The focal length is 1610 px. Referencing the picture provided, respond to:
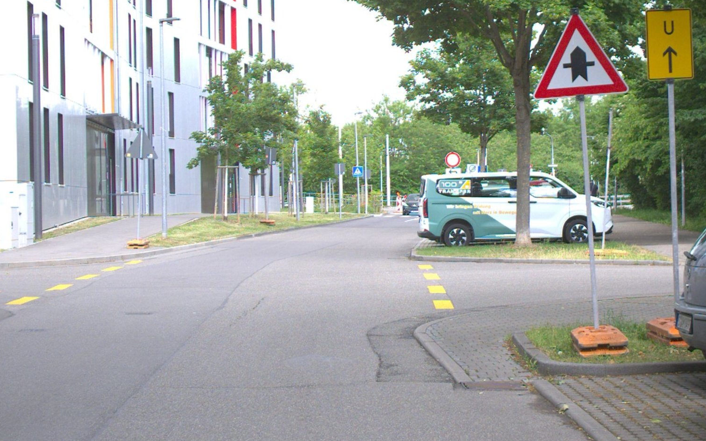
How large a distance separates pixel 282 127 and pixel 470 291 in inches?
1329

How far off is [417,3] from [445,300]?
41.5 ft

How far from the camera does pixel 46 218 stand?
41.4 metres

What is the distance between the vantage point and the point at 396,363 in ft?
48.4

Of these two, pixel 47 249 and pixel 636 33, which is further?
pixel 47 249

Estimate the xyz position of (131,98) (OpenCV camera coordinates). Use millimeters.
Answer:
(-9056, -4960, 65875)

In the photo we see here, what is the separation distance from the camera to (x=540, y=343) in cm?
1496

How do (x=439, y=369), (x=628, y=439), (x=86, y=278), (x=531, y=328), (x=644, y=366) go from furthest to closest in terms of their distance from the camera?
(x=86, y=278)
(x=531, y=328)
(x=439, y=369)
(x=644, y=366)
(x=628, y=439)

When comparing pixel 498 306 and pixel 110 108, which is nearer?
pixel 498 306

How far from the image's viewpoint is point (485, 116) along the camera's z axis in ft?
201

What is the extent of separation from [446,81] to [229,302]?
41938 mm

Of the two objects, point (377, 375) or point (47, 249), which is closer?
point (377, 375)

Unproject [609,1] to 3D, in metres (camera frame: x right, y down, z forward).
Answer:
(5.19, -4.40, 32.56)

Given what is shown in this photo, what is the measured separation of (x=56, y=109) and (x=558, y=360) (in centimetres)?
3116

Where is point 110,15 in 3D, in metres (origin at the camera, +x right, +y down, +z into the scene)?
(-9.07, -7.60, 60.03)

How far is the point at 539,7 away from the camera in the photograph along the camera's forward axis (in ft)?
107

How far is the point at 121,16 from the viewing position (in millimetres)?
63520

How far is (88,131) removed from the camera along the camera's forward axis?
175 feet

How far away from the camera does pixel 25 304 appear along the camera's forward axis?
22.5 meters

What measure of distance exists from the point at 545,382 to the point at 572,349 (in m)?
1.43

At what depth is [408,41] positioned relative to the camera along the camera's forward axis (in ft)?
124

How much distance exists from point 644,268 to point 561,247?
22.5 feet

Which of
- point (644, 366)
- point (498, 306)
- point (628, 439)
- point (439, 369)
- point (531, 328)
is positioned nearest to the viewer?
point (628, 439)
